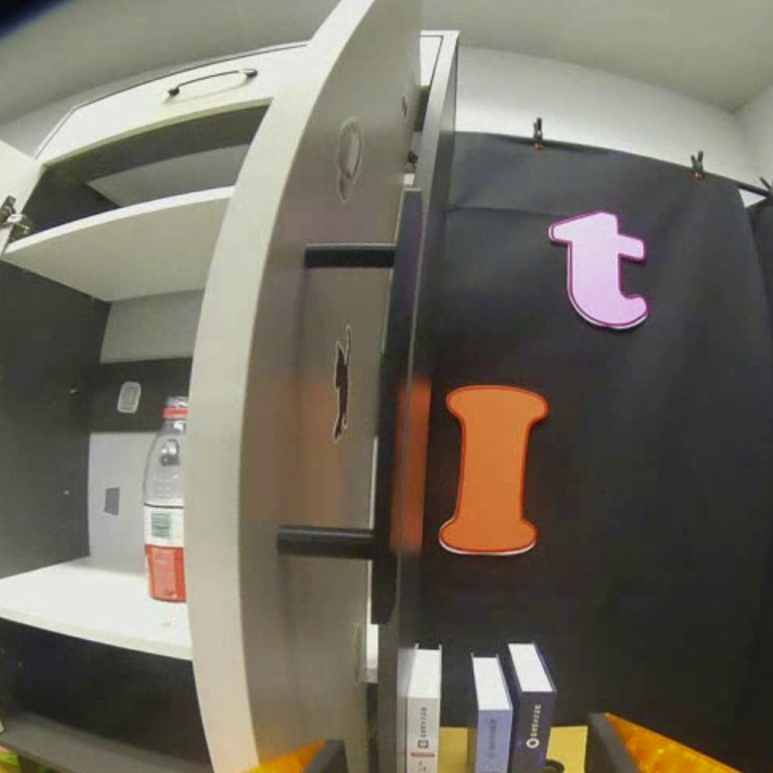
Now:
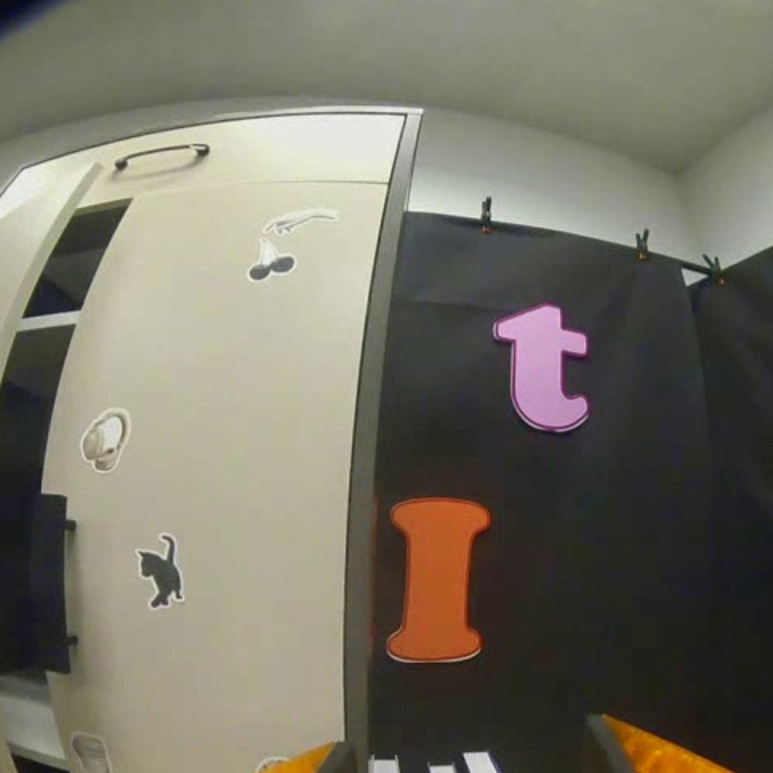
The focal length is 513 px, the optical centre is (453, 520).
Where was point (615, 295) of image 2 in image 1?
[671, 207]
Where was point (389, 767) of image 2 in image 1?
[431, 657]
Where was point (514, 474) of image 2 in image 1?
[572, 367]
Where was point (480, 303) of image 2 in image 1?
[535, 209]
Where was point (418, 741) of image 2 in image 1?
[464, 632]
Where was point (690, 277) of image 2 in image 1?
[749, 198]
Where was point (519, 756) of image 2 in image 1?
[565, 656]
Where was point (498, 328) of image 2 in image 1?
[553, 231]
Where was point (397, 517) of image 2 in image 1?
[453, 403]
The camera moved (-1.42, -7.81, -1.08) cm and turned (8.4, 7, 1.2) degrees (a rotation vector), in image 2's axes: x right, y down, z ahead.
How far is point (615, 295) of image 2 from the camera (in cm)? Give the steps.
Same point in image 1: (671, 207)
Lens distortion: too large to triangulate
Depth by eye ≈ 100.0 cm
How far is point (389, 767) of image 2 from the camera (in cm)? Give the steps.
Same point in image 1: (431, 657)
Lens distortion: too large to triangulate
Depth by eye ≈ 59.2 cm
